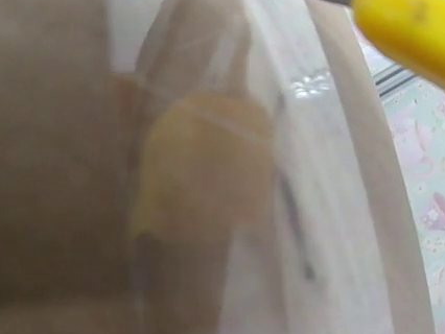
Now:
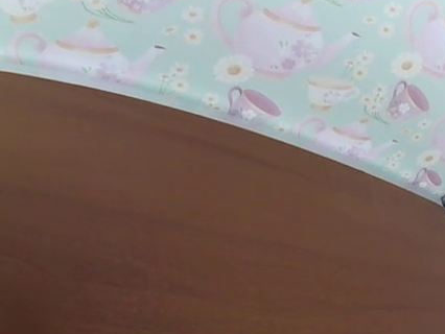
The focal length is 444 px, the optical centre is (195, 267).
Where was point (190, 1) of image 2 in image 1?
out of view
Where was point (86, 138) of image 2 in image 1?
out of view
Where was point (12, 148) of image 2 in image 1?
out of view
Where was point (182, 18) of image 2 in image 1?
out of view
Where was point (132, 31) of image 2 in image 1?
out of view
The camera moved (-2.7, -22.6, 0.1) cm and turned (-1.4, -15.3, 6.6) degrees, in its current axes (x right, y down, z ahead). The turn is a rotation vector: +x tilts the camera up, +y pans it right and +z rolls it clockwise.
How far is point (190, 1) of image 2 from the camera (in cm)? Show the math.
In image 1: out of view, so can't triangulate
Depth ≈ 32.7 cm
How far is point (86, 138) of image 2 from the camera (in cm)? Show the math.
In image 1: out of view, so can't triangulate
Depth ≈ 33.3 cm
